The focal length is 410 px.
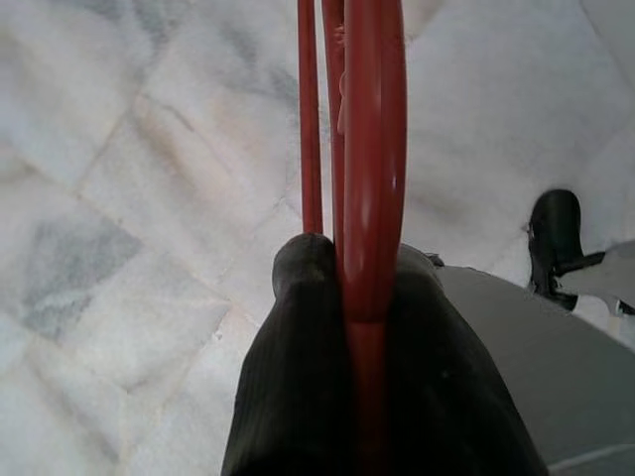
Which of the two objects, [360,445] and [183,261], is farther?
[183,261]

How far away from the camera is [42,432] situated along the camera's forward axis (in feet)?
2.32

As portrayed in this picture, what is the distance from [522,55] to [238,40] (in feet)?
1.35

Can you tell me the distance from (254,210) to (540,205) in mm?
431

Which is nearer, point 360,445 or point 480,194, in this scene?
point 360,445

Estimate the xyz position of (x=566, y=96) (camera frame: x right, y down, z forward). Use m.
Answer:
(0.351, -0.209, 0.572)

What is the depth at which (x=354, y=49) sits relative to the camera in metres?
0.06

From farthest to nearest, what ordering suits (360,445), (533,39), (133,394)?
(133,394) → (533,39) → (360,445)

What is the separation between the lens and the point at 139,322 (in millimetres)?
668

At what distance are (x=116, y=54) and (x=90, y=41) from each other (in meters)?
0.04

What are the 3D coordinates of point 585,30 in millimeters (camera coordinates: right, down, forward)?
(371, -298, 559)

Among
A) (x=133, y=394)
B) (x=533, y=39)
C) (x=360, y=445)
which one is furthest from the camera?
(x=133, y=394)

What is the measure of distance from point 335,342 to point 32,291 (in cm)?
78.7

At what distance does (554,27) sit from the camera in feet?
1.84

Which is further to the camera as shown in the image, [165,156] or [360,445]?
[165,156]

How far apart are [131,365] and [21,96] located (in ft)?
1.54

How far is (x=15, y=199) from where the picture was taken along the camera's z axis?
0.65 metres

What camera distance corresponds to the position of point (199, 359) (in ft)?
2.20

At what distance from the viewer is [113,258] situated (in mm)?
653

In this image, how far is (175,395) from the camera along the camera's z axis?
68.4 centimetres

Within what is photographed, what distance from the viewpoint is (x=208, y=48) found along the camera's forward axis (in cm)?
59.4

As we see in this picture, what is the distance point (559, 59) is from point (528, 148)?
131mm

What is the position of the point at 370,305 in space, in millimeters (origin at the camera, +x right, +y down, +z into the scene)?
(7, 10, 62)
